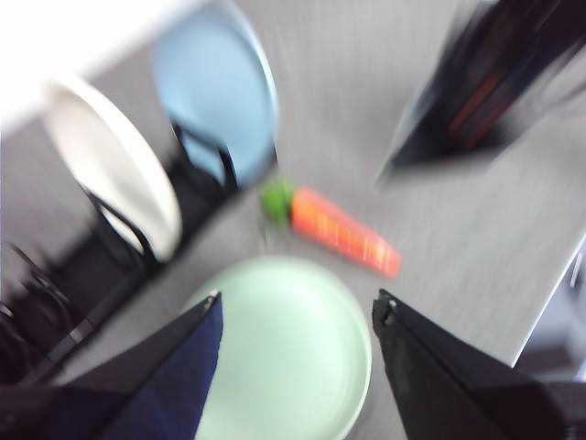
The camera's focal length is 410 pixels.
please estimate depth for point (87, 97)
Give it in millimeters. Measured from the camera, point (87, 97) is 369mm away.
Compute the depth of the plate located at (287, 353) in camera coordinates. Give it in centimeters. The plate located at (287, 353) is at a depth of 43.2cm.
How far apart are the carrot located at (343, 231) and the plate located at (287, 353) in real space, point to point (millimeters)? The estimated distance from the plate located at (287, 353) to the carrot located at (343, 231) is 150mm.
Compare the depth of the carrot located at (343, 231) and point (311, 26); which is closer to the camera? Measured from the camera, the closer of the carrot located at (343, 231) and point (311, 26) is the carrot located at (343, 231).
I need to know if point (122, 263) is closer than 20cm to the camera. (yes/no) no
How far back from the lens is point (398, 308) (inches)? Point (398, 308) is at a depth of 4.5in.
